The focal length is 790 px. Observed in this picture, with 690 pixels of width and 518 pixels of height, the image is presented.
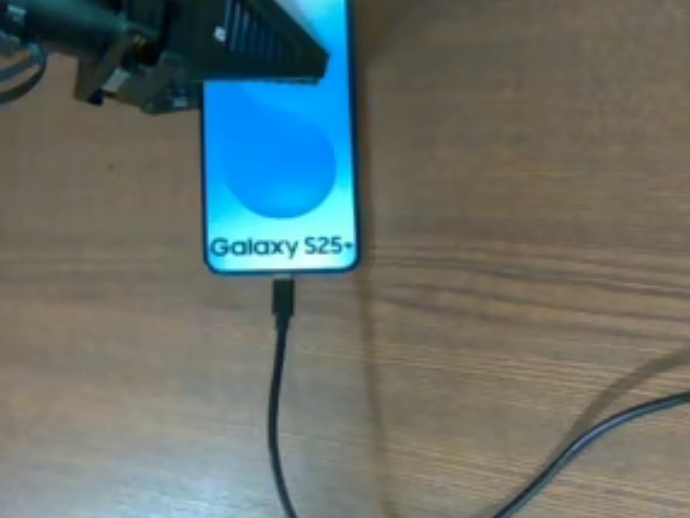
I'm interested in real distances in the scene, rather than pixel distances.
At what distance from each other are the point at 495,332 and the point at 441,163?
89 mm

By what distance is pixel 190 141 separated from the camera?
489mm

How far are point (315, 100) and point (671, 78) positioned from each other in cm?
18.1

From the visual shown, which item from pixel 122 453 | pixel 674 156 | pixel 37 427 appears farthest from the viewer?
pixel 37 427

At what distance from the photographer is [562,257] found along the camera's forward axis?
0.350m

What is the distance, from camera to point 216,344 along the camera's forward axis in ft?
1.509

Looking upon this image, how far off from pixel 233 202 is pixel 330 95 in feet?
0.245

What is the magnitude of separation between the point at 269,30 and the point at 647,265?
20.8 cm

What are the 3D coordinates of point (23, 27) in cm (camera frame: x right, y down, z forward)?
(-12.9, -9.5, 35.3)

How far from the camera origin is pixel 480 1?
390 millimetres

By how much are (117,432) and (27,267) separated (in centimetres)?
13.6

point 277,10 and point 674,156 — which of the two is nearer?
point 674,156

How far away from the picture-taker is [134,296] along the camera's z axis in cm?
50.0

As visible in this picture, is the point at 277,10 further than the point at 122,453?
No

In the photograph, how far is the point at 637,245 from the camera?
0.331 m

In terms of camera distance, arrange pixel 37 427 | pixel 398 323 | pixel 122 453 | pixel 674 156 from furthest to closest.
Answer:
1. pixel 37 427
2. pixel 122 453
3. pixel 398 323
4. pixel 674 156

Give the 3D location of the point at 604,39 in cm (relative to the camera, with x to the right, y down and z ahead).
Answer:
(11.9, -10.1, 35.1)

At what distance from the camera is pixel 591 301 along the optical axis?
340 millimetres

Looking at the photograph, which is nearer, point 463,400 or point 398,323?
point 463,400

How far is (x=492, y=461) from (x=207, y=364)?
18.1cm

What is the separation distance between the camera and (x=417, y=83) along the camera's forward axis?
0.405m

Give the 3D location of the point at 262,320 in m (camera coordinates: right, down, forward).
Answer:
(-0.043, 0.034, 0.443)

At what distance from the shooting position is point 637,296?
1.076ft
